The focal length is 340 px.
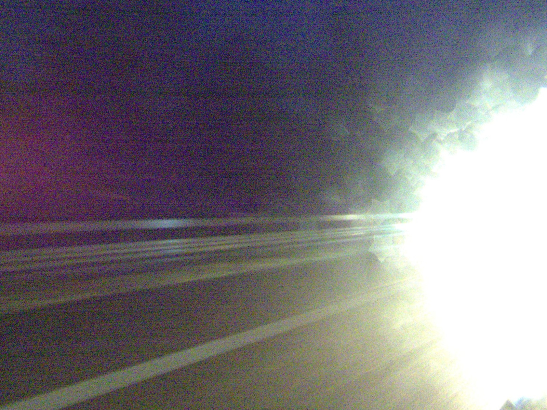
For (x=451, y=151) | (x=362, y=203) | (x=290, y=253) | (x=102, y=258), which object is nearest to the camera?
(x=102, y=258)

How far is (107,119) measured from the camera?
1191cm

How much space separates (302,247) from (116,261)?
215 inches

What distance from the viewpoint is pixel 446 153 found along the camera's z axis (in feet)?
99.2

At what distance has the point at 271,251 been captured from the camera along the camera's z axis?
9473 millimetres

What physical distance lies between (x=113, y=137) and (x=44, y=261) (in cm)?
720

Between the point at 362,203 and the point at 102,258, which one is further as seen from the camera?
the point at 362,203

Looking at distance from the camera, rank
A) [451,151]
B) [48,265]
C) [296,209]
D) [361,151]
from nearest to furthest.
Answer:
[48,265] < [296,209] < [361,151] < [451,151]

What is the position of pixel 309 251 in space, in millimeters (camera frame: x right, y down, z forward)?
(1039, 1291, 9708)

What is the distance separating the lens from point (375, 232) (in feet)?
40.5

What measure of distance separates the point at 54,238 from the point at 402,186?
817 inches

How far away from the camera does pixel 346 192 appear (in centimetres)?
1750

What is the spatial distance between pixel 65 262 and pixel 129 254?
1.04m

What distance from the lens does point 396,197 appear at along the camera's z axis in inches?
866

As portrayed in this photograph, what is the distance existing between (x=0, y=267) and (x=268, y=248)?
18.9 feet

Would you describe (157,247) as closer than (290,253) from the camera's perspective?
Yes

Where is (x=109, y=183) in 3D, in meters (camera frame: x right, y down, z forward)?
(-4.60, -0.59, 9.46)

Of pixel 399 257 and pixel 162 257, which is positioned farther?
pixel 399 257

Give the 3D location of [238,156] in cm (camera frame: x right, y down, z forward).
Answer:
(-146, -196, 1424)

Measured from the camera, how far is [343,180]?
2061 centimetres

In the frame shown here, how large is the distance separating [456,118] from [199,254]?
29501mm

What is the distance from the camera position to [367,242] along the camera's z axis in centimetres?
1220

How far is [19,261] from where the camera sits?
525cm
